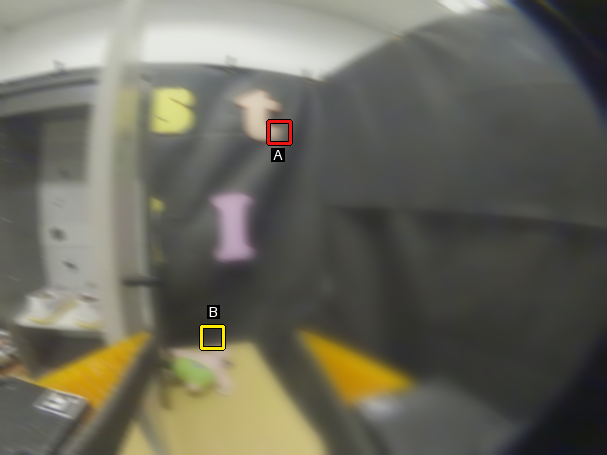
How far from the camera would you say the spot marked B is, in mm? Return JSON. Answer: {"estimate_mm": 1094}
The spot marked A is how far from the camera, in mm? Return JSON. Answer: {"estimate_mm": 1146}
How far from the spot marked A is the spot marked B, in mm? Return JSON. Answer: {"estimate_mm": 1116}
